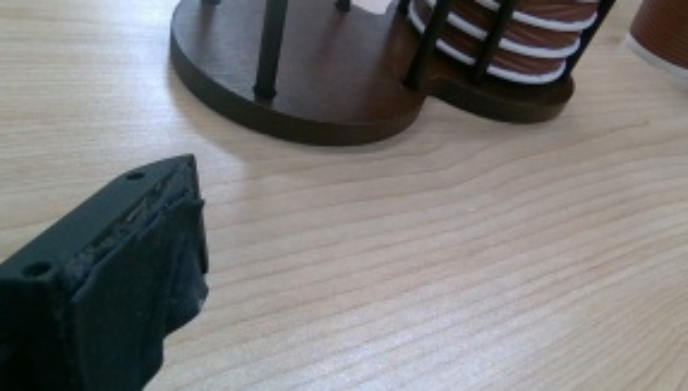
- What's the range from the camera to the point at column 660, row 111?
- 30.2 centimeters
- Which is farther away in this picture, the point at column 61, row 205 or the point at column 3, row 87?
- the point at column 3, row 87
- checking depth order, the point at column 351, row 183 or the point at column 485, row 339 nearer the camera?
- the point at column 485, row 339
- Is the point at column 308, row 205 more distant from the camera than 30 centimeters? Yes or no?
- no
